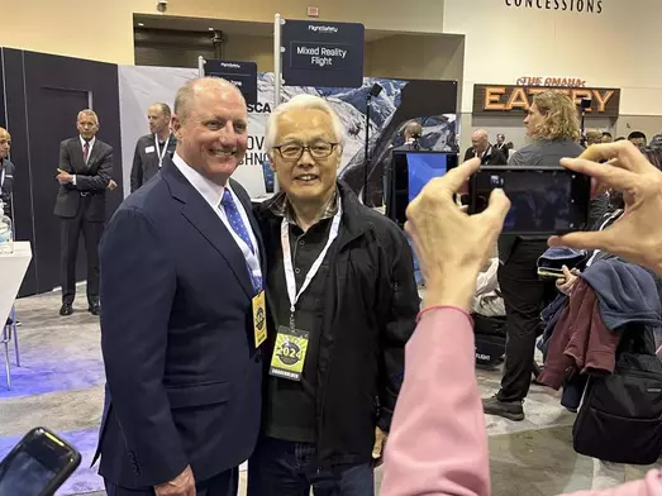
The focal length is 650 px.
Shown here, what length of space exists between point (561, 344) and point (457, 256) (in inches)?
91.1

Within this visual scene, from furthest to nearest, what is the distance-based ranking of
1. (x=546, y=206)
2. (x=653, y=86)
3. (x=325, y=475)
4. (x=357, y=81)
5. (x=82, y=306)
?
(x=653, y=86) → (x=82, y=306) → (x=357, y=81) → (x=325, y=475) → (x=546, y=206)

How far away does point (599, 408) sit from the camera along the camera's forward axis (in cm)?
257

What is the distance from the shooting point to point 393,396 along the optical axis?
5.72ft

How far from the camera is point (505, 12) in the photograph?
11797 millimetres

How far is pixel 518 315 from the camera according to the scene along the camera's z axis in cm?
348

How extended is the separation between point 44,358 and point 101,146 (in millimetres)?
2211

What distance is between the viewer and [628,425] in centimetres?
251

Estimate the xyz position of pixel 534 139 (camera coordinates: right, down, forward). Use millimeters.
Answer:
(1072, -569, 3415)

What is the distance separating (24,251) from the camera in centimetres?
355

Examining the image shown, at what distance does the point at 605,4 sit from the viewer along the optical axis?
1222 cm

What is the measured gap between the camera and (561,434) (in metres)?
3.47

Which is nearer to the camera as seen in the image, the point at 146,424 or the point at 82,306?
the point at 146,424

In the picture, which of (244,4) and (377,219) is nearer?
(377,219)

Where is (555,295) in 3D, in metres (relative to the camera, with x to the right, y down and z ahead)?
(1.22, 0.26, 3.53)

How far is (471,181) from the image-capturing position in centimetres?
87

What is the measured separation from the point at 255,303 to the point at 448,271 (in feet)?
3.18

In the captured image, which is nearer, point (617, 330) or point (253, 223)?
point (253, 223)

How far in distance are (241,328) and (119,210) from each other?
39cm

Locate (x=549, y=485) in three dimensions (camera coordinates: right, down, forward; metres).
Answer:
(0.99, 1.07, 2.93)

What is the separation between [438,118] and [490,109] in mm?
2628

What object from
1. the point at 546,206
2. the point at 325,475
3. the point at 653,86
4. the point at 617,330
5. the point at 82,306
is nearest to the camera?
the point at 546,206

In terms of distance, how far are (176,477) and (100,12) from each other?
894 centimetres
